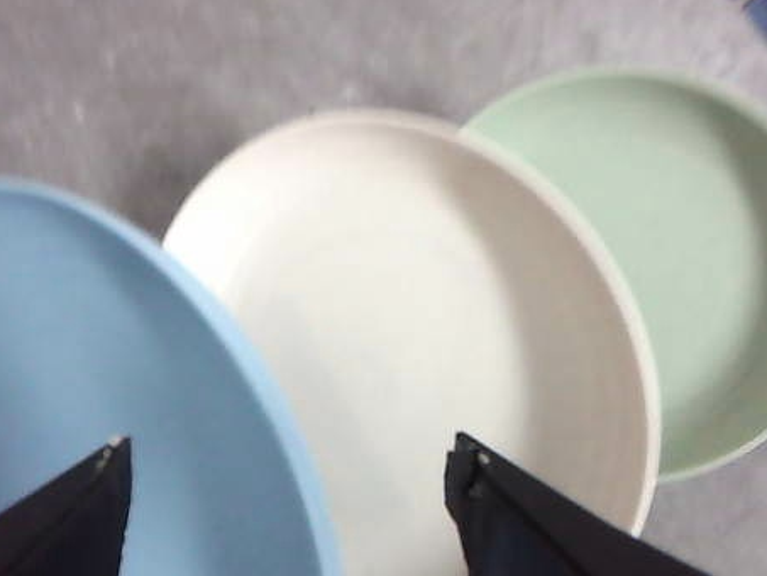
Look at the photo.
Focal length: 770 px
How far is the fingertip position from the blue plate at column 27, row 390 (cm)? Answer in a sentence.
From the end effector fingertips to the blue plate at column 27, row 390 it is 12.4 cm.
